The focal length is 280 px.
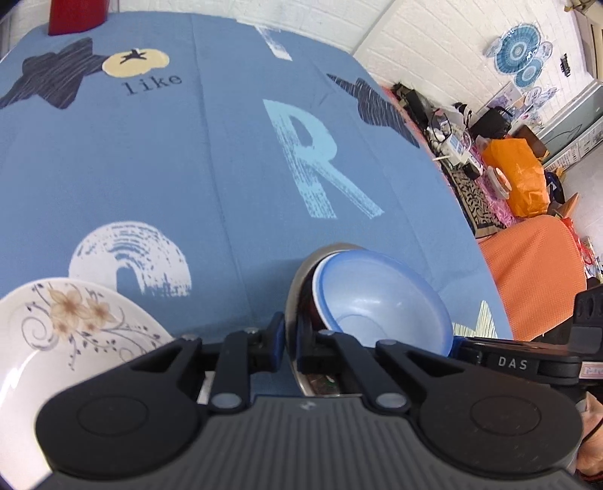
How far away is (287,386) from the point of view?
199 millimetres

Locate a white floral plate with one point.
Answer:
(57, 339)

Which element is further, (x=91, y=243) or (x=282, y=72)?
(x=282, y=72)

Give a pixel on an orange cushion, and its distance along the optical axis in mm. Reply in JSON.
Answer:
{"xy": [535, 271], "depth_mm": 678}

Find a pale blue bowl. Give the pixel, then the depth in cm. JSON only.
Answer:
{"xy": [384, 301], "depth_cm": 19.3}

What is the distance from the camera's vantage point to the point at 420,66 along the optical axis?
794mm

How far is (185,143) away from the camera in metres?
0.260

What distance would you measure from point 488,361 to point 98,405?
0.206 metres

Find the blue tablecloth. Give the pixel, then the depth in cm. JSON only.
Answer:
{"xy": [225, 169], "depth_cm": 27.0}

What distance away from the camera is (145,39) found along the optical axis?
0.313 meters

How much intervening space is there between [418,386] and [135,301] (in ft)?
0.633

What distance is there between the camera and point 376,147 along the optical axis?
43.6 centimetres

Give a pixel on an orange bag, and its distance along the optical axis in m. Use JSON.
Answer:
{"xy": [520, 173], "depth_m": 0.961}

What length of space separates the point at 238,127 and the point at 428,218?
306mm

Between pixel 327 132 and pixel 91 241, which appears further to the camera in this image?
pixel 327 132

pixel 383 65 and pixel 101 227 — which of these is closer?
pixel 101 227

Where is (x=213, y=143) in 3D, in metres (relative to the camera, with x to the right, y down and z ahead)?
(-0.107, -0.117, 0.278)

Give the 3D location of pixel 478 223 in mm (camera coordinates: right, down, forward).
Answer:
(489, -79, 718)

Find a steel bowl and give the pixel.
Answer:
(292, 286)

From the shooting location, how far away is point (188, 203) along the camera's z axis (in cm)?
23.3

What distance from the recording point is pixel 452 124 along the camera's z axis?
0.880 metres

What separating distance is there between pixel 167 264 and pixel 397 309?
0.178 metres

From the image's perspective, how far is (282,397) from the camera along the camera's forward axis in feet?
0.197
